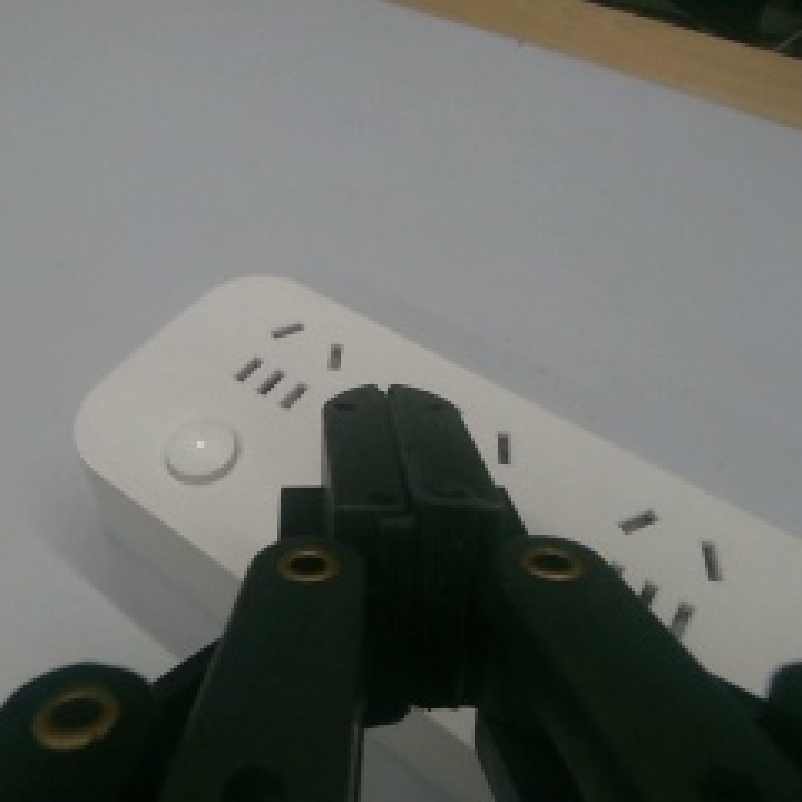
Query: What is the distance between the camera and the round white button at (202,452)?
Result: 15 cm
